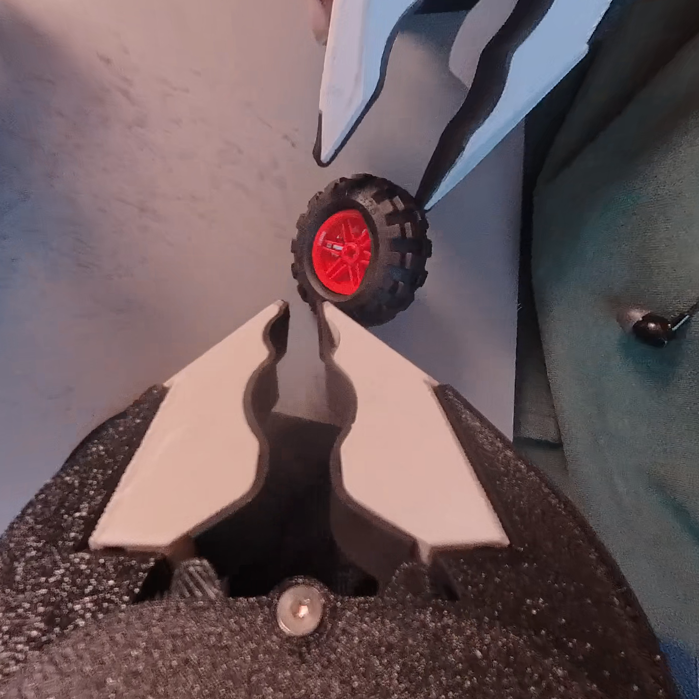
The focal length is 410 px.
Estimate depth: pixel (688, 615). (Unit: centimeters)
Around 20.6 cm.
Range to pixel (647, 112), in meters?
It's 0.187 m away.
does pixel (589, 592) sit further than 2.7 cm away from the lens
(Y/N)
Y.
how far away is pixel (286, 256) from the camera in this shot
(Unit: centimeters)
Roughly 17.7 cm from the viewpoint.
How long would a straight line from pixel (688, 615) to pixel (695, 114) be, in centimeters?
I get 21.7 cm.
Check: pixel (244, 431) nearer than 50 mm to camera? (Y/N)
N.
